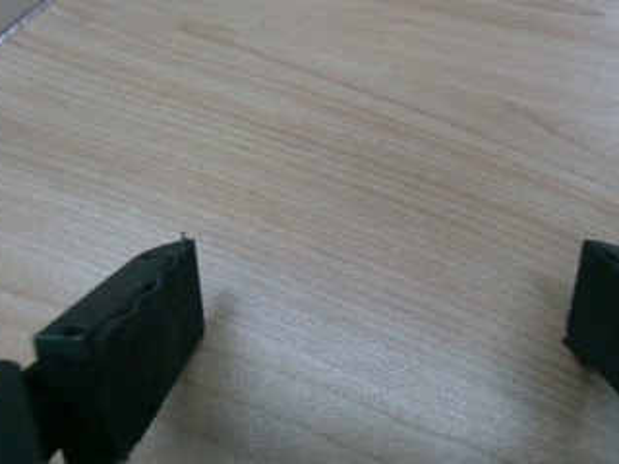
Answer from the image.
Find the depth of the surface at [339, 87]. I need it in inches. 5.3 inches
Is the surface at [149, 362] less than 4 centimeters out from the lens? no
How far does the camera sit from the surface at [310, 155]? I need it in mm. 124 millimeters
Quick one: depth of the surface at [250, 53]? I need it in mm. 146 millimeters
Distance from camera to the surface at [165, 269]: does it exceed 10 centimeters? no
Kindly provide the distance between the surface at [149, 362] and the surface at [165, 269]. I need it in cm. 1.6 centimeters
